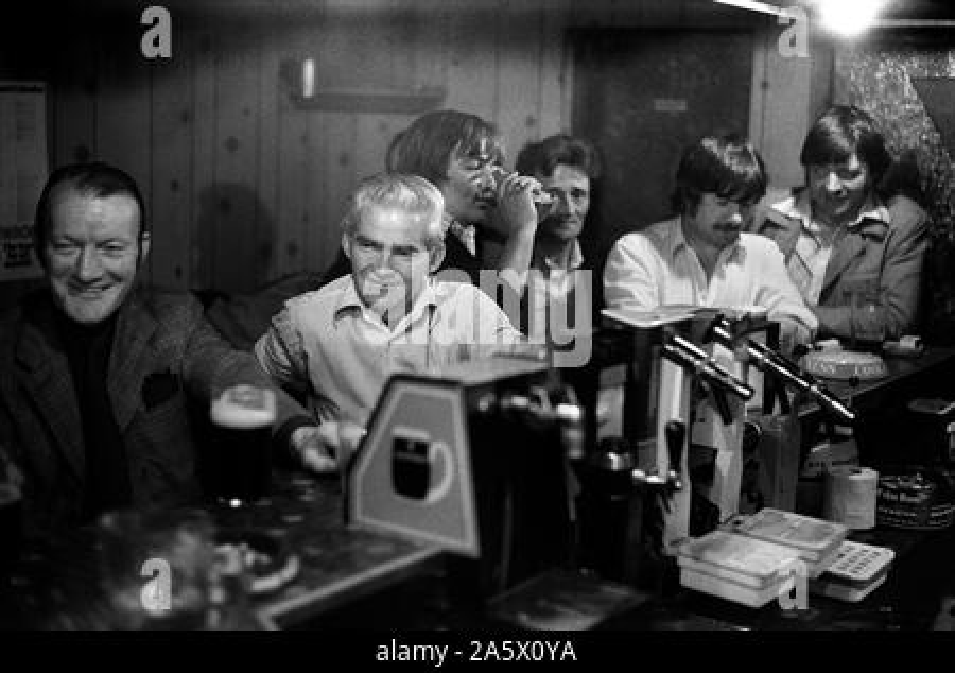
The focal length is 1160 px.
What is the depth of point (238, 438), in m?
1.604
